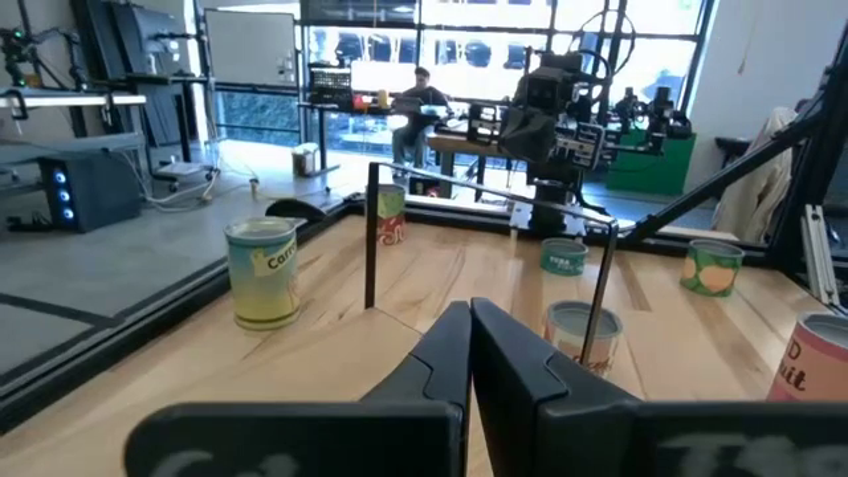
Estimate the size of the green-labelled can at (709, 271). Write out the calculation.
Physical size ≈ 7.7 cm
Opposite edges: (703, 294), (719, 241)
Apparent size = sqrt((719 - 703)^2 + (294 - 241)^2) = 55 px
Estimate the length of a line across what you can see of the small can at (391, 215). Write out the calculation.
Physical size ≈ 9.6 cm
Opposite edges: (391, 184), (391, 244)
Apparent size = 244 - 184 = 60 px
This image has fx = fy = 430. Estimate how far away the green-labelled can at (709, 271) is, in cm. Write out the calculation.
Depth = focal length * physical size / apparent size = 430 * 7.7 / 55 = 60.2 cm
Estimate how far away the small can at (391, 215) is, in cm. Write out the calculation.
Depth = focal length * physical size / apparent size = 430 * 9.6 / 60 = 68.8 cm
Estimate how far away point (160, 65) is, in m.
4.039
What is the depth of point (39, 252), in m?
2.549
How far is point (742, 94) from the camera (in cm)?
382.0
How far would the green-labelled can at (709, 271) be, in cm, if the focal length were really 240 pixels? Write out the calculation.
Depth = focal length * physical size / apparent size = 240 * 7.7 / 55 = 33.6 cm
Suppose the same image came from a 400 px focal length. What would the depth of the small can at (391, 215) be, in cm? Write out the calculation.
Depth = focal length * physical size / apparent size = 400 * 9.6 / 60 = 64.0 cm
